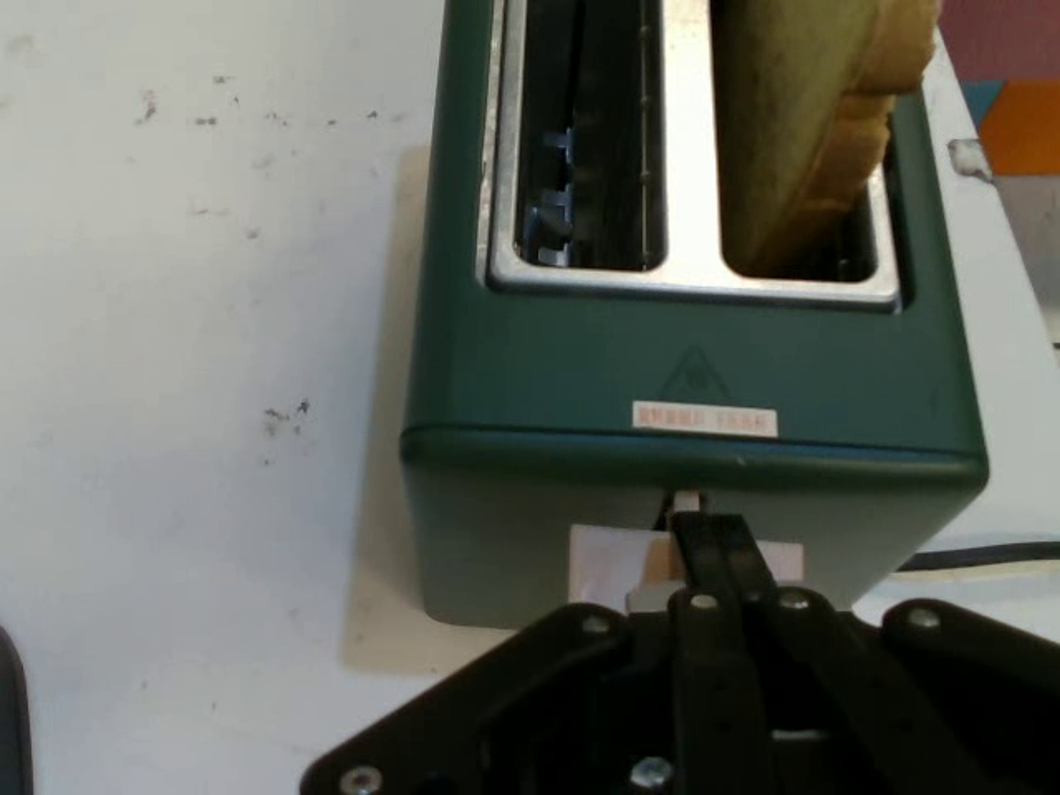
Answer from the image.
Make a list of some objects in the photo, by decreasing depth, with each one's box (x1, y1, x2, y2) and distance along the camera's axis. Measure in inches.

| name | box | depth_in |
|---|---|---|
| black plastic object | [0, 628, 33, 795] | 12.4 |
| bread slice | [712, 0, 939, 277] | 9.5 |
| green toaster | [401, 0, 989, 628] | 8.5 |

